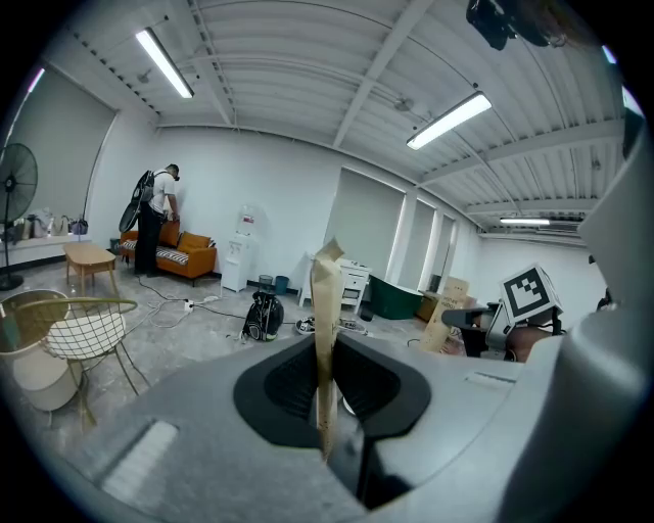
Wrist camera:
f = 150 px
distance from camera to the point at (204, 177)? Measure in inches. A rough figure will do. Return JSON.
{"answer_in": 85}

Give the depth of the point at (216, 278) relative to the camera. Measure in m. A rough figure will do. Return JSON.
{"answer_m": 2.40}

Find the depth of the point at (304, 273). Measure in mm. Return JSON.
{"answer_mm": 2762}

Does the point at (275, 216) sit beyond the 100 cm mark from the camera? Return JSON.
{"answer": true}

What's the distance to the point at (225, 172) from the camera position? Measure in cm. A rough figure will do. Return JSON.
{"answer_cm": 224}

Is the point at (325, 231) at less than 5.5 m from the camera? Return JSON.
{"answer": true}

